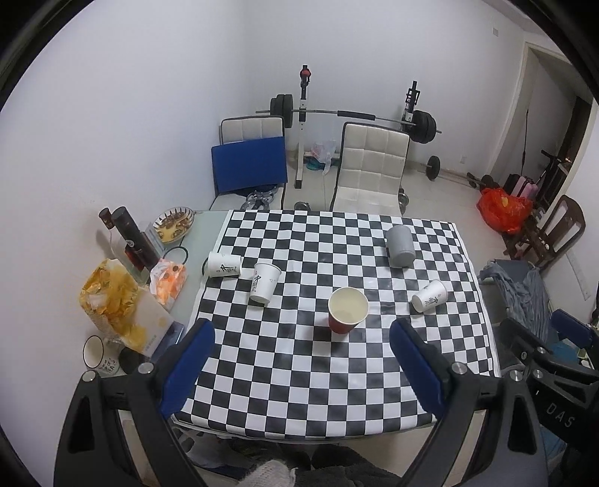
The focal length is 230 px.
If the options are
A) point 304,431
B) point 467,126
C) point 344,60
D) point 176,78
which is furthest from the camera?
point 467,126

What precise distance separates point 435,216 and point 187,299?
217.9 centimetres

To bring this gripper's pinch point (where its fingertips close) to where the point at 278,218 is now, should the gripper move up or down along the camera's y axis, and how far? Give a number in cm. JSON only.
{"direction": "up", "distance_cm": 15.9}

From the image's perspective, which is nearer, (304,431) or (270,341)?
(304,431)

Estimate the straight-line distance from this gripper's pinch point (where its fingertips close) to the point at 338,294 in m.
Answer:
0.387

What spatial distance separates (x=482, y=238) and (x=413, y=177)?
3.494ft

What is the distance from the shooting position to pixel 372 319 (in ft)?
1.900

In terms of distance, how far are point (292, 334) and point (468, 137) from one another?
3.040m

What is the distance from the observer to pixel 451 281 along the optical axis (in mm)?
644

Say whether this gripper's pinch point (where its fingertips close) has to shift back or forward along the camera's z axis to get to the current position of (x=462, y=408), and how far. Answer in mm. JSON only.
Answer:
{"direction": "back", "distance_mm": 81}

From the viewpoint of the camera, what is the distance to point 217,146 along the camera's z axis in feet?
4.015

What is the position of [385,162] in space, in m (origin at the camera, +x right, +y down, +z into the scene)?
(0.526, -0.565, 1.273)

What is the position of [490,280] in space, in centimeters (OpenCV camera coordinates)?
(161.0, 22.6, 145.2)

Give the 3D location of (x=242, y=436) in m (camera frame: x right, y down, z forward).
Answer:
(-0.137, 0.429, 0.405)

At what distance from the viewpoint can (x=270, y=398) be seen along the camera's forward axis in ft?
1.488

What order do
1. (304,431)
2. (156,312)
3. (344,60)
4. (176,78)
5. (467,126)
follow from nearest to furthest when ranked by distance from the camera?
(304,431) → (156,312) → (176,78) → (344,60) → (467,126)

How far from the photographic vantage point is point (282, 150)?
4.334 feet

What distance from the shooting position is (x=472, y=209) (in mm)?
2067

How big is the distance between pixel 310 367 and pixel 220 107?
1.513 meters

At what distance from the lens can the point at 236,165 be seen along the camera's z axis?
51.50 inches

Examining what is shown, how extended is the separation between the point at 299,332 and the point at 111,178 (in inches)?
28.06

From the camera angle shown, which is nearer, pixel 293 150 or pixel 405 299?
pixel 405 299

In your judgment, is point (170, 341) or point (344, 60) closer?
point (170, 341)

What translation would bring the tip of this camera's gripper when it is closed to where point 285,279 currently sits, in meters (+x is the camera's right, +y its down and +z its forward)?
(-0.043, 0.037, 0.525)

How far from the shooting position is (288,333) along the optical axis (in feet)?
1.825

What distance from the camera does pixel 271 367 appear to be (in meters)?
0.501

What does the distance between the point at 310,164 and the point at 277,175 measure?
1.114 meters
